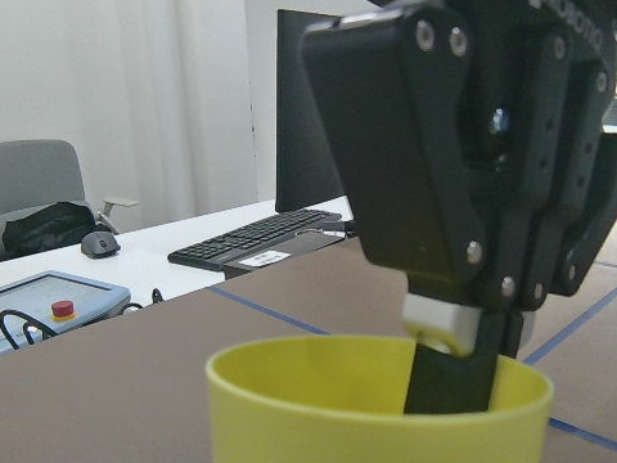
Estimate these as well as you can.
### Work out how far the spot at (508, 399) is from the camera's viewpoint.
It's about 16.0 centimetres away.

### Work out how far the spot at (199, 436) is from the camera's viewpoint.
It's about 45.5 centimetres away.

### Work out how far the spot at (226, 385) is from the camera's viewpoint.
It's about 12.7 centimetres away.

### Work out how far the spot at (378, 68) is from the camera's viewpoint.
It's about 12.2 centimetres away.

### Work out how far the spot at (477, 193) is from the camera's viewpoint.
It's about 14.9 centimetres away.

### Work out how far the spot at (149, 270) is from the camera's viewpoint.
It's about 115.5 centimetres away.

